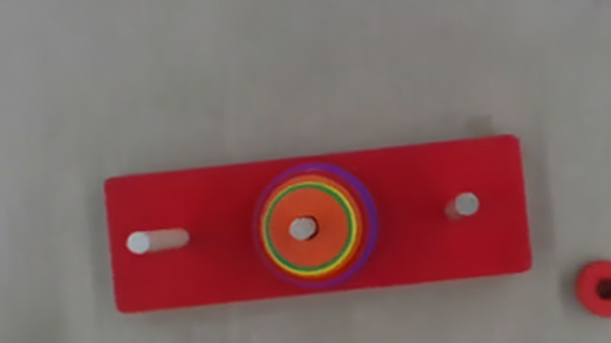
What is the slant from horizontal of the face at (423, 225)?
1°
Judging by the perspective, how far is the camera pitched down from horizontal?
84°
